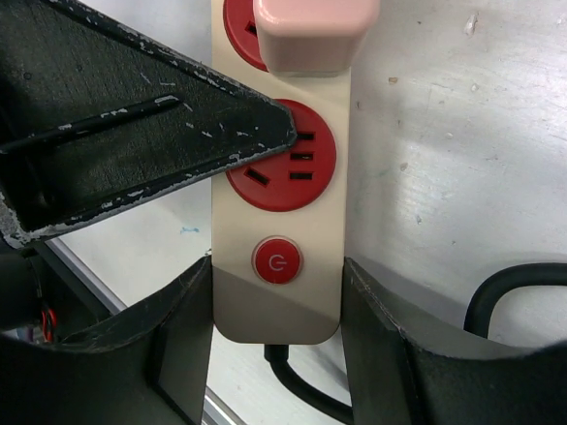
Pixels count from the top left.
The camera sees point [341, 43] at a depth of 97 millimetres.
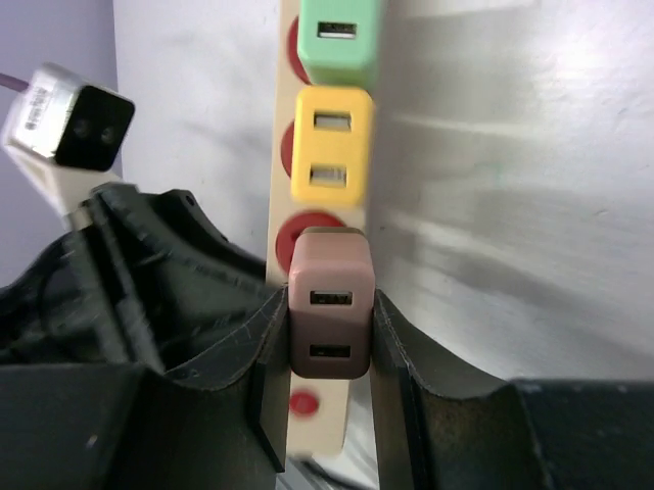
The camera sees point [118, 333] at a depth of 165 millimetres.
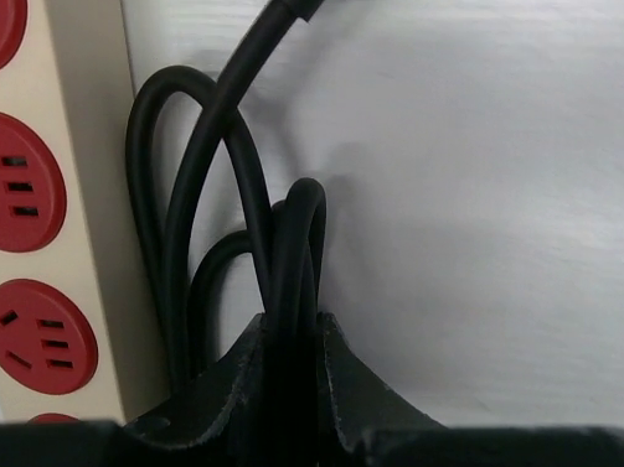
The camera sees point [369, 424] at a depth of 73 millimetres.
